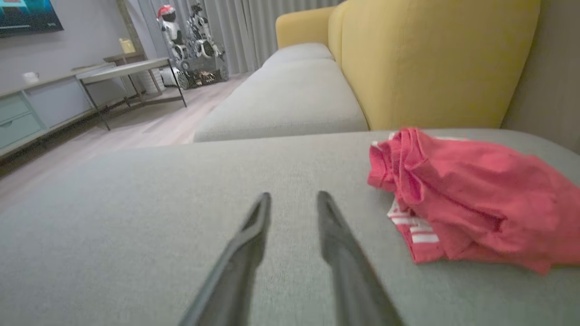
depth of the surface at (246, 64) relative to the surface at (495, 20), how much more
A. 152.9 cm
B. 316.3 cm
B
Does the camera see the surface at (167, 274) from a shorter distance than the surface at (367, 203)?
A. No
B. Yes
B
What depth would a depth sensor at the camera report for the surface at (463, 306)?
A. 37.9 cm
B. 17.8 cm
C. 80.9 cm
B
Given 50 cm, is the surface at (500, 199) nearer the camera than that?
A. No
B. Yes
B
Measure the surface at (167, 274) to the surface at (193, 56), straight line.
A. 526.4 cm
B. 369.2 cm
B
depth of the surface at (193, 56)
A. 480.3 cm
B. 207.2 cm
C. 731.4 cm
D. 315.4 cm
D
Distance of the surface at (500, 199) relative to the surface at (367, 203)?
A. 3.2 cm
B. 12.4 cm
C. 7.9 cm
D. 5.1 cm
B
